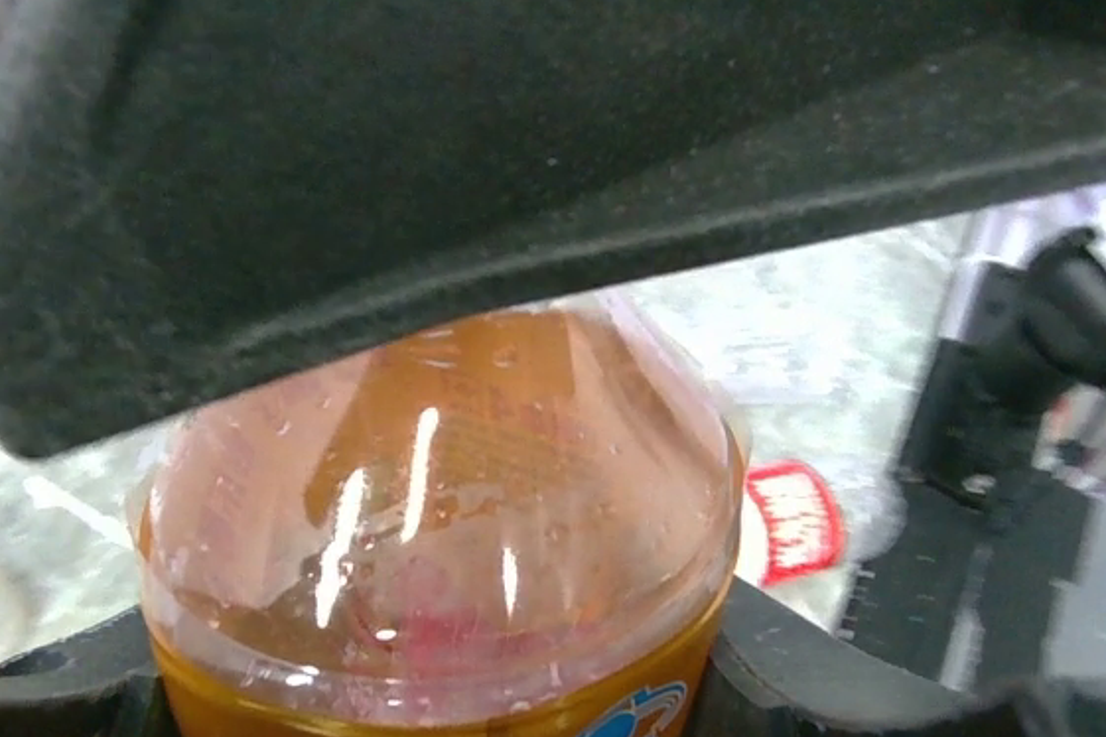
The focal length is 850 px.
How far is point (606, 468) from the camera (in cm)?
7.2
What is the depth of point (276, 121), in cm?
4.2
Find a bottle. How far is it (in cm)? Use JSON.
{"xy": [438, 525], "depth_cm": 6.6}
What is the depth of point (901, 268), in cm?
61.7
